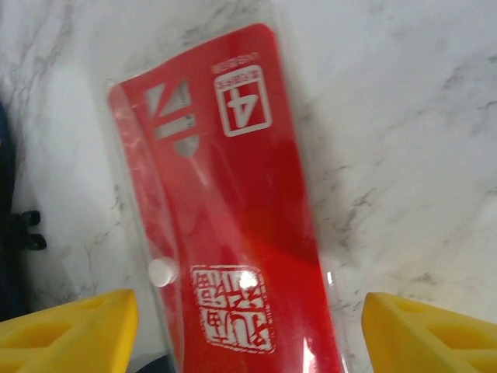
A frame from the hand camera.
[request] Is the packet at a distance of less than 0.8 inches from the tips of the gripper fingers? Write 1 for yes and 0 for no.
[reply] 0
